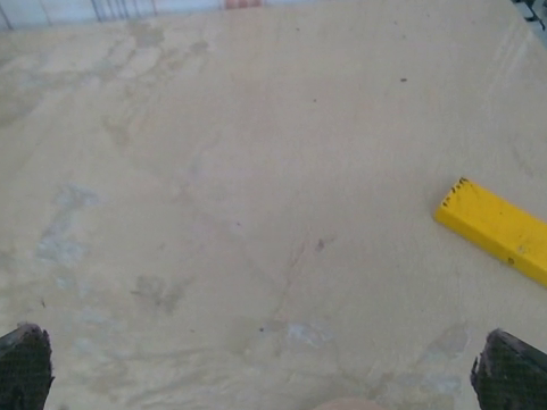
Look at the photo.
**Camera distance of the flat yellow rectangular block at pixel [522, 242]?
A) 25 cm
B) 38 cm**
A

**From this vantage point, how far off is the point at [94, 48]?
A) 79 cm
B) 37 cm
C) 54 cm**
B

**Work out how far the point at [74, 158] is from the camera's viewpoint.
A) 52 cm
B) 88 cm
C) 149 cm
D) 31 cm**
D

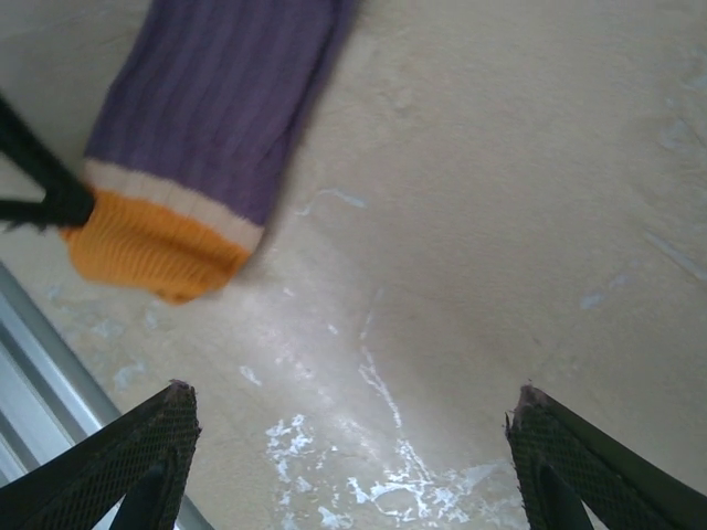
**Camera distance of the point at [118, 273]?
A) 36 cm
B) 18 cm**
B

**From this vantage point, how far off is the point at [613, 115]?
A) 30 cm
B) 16 cm
C) 8 cm**
B

**Work out how far the socks at pixel [210, 99] is from the camera's viewpoint.
A) 31 cm
B) 18 cm**
B

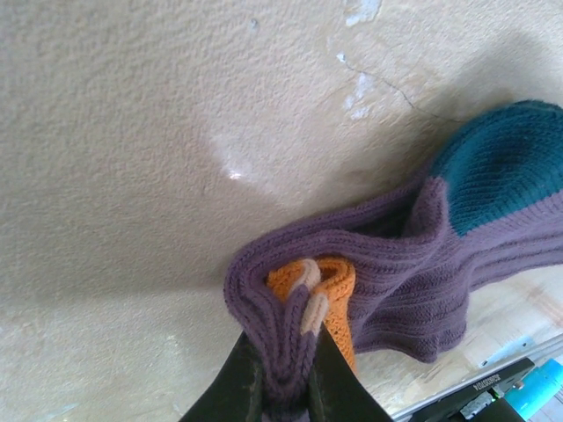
**Camera distance of the point at [523, 224]?
A) 6 cm
B) 11 cm**
B

**From this vantage point, how far off is the point at [119, 339]?
A) 13 cm
B) 9 cm**
B

**Work out how far the point at [478, 143] is from the camera's viewpoint.
A) 9 cm
B) 6 cm
C) 25 cm
D) 15 cm**
A

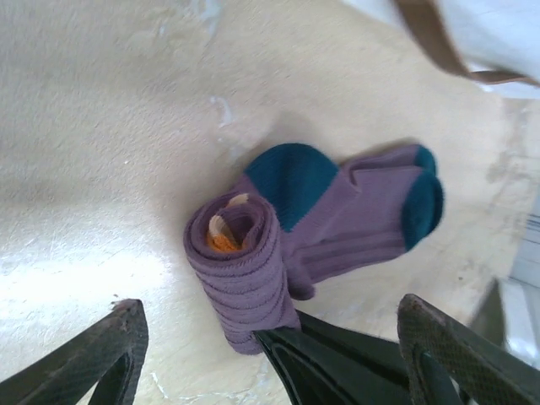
**Camera distance of the point at [163, 192]?
A) 7 cm
B) 15 cm**
B

**From this vantage point, how far off is the roll at pixel [240, 270]?
A) 13 cm
B) 22 cm**
A

**Work out how far the point at [490, 164] is from the camera's viewpoint.
A) 36 cm
B) 67 cm**
A

